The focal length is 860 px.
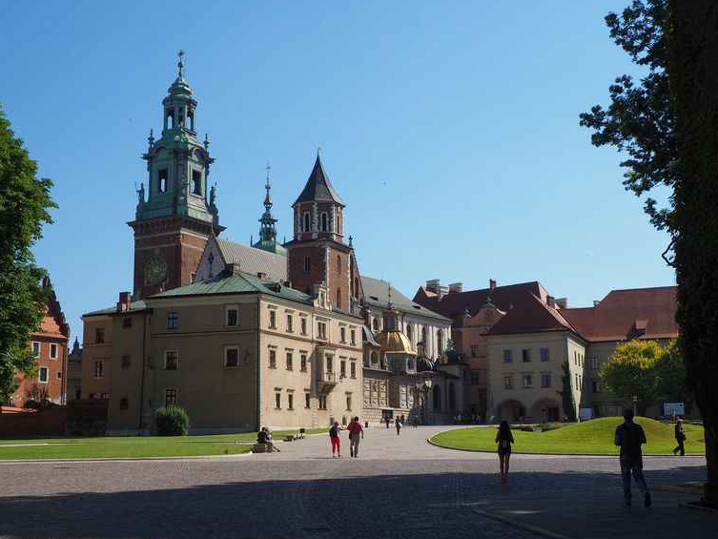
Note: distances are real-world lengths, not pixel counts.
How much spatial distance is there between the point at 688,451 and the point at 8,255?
1202 inches

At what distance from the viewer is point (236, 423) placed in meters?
65.1

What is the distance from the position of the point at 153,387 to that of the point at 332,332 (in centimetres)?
1838

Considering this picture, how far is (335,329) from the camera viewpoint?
79857mm

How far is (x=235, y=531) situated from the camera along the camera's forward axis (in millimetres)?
13393

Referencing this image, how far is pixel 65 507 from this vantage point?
55.6 feet

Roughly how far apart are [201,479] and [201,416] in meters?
42.7

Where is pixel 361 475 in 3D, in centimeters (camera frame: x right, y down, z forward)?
(9, 619, 2576)

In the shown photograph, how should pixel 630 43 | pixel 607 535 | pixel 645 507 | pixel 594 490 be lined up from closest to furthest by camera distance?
pixel 607 535, pixel 645 507, pixel 594 490, pixel 630 43

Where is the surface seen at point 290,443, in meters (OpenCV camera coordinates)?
(-4.08, 10.32, 51.06)

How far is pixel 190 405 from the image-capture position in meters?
66.1

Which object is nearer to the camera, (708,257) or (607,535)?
(607,535)

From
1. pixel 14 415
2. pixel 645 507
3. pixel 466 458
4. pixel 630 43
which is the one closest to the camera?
pixel 645 507

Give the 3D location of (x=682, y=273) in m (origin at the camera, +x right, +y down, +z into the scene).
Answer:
(6.37, 0.08, 16.88)

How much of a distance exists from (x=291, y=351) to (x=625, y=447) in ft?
185

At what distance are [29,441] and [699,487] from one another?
46478 mm

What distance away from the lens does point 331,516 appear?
15273 millimetres

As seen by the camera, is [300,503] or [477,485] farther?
[477,485]

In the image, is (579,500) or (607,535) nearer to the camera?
(607,535)

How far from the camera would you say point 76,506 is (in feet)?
56.8

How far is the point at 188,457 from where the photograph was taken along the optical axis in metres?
34.7

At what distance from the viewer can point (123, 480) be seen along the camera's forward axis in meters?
24.0

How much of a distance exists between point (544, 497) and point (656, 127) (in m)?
11.2
